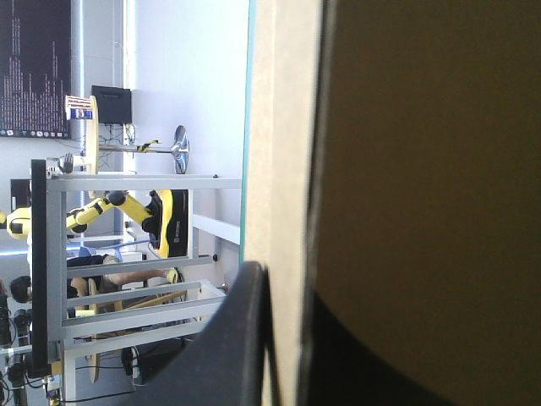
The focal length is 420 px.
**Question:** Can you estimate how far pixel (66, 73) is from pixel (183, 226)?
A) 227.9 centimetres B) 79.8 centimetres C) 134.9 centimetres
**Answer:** A

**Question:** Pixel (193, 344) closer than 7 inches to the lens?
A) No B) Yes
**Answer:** B

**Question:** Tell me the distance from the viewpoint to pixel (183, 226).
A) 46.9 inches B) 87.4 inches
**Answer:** B

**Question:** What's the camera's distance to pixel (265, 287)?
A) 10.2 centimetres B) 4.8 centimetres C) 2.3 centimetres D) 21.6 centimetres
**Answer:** A

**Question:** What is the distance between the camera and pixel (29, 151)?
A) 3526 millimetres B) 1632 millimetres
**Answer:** A

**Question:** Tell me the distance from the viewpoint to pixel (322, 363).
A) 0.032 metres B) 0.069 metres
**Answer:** B

